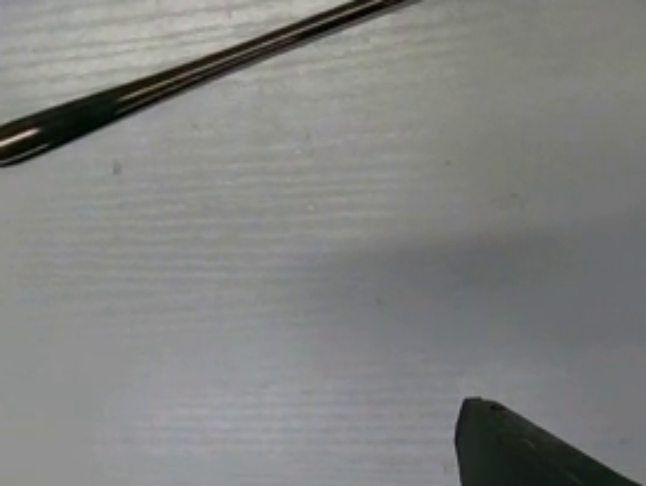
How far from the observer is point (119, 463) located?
0.860 feet

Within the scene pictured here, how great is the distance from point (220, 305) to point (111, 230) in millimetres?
36

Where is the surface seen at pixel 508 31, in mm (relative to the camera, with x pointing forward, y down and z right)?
(206, -45, 39)

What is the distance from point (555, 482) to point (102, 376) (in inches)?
6.85

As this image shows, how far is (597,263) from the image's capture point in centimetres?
21.1

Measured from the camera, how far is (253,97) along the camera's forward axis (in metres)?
0.225

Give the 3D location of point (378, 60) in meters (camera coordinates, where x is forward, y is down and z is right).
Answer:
(0.215, -0.041, 0.012)

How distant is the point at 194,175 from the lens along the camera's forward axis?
0.768 feet

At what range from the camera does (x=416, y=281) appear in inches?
8.83

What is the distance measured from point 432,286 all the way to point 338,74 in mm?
54

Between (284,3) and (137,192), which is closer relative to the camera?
(284,3)

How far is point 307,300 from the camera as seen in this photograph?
9.18 inches

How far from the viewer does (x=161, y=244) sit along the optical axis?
241 millimetres

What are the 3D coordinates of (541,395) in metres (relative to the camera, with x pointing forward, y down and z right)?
(0.222, 0.036, 0.051)

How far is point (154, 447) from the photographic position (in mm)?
257

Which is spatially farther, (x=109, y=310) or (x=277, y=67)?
(x=109, y=310)

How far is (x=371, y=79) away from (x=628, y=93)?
5.5cm

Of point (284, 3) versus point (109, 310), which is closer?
point (284, 3)

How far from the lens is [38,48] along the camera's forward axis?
23.8cm

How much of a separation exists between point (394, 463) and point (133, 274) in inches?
3.34

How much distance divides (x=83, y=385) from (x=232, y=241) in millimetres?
66
